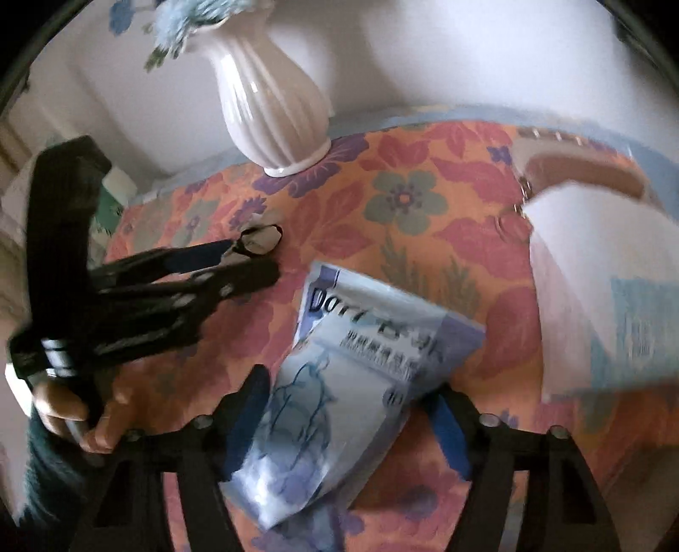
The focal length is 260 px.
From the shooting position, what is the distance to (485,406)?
103 mm

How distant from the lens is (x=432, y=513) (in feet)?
0.29

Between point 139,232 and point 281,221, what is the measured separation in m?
0.27

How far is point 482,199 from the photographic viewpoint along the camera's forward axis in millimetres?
151

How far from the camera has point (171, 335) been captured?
0.09 m

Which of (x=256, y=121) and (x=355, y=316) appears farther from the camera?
(x=256, y=121)

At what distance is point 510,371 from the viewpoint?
4.15 inches

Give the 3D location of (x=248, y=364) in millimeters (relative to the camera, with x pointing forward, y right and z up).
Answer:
(151, -58, -39)

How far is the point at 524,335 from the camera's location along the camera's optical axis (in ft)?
0.36

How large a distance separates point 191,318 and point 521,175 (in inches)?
7.70

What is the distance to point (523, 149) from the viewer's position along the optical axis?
125 millimetres

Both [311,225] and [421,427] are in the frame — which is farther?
[311,225]

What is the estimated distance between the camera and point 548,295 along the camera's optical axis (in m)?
0.10

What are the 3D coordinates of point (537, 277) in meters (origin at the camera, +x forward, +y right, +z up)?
(0.111, 0.104, 0.013)

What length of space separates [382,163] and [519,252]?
0.13 metres

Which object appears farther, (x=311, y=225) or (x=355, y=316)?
(x=311, y=225)

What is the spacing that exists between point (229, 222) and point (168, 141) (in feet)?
0.89

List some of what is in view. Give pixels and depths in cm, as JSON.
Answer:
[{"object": "blue-and-white soft pouch", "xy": [353, 382], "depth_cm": 8.8}]
